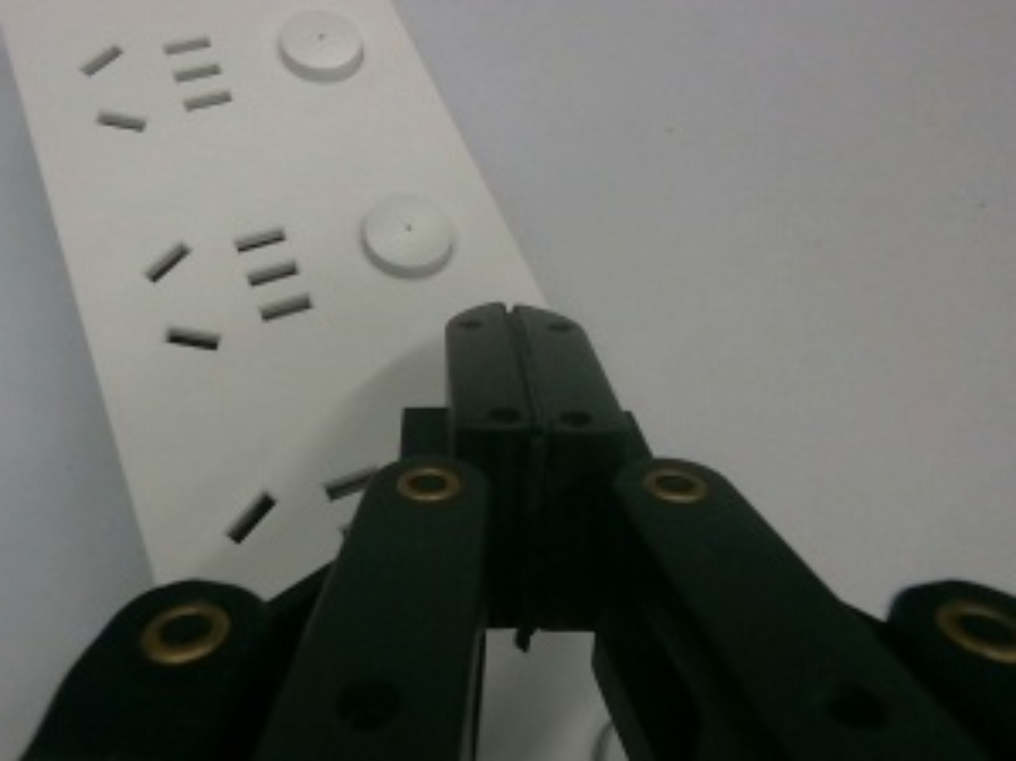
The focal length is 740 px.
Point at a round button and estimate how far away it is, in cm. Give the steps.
Position in the image: (321, 45)
Edges: (280, 45), (361, 45)
Span in the image = 361 − 280 = 81 px
Real span ≈ 1.4 cm
Depth = focal length × real span ÷ span in the image = 740 × 1.4 ÷ 81 = 12.8 cm
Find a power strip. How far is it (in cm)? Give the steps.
Position in the image: (287, 236)
Edges: (84, 313), (490, 200)
Span in the image = √((490 − 84)² + (313 − 200)²) = 421 px
Real span ≈ 6.7 cm
Depth = focal length × real span ÷ span in the image = 740 × 6.7 ÷ 421 = 11.8 cm
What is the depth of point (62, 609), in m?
0.120
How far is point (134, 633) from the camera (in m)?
0.061
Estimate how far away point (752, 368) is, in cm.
15.6
